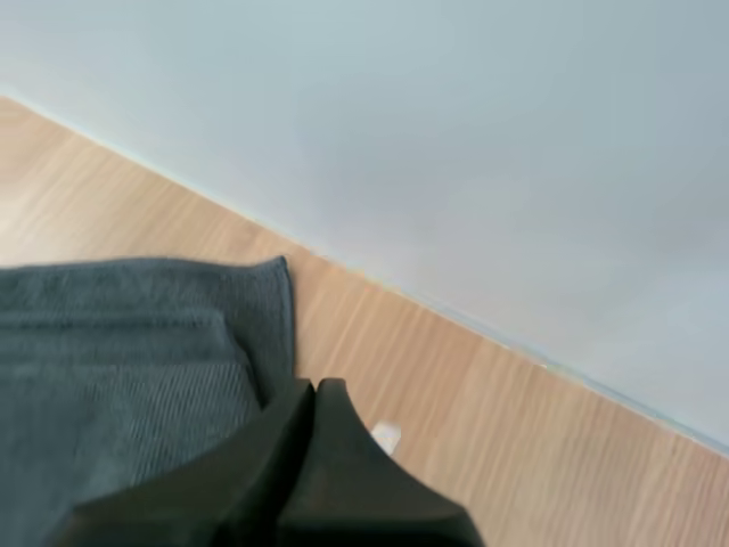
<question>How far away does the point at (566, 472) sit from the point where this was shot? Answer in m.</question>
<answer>0.180 meters</answer>
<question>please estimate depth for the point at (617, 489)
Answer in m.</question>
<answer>0.177 meters</answer>
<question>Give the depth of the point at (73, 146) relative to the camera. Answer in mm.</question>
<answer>251 millimeters</answer>
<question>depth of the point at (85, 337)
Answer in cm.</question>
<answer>20.7 centimeters</answer>
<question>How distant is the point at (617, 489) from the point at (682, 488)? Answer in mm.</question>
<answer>26 millimeters</answer>
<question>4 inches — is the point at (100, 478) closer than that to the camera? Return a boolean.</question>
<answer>false</answer>
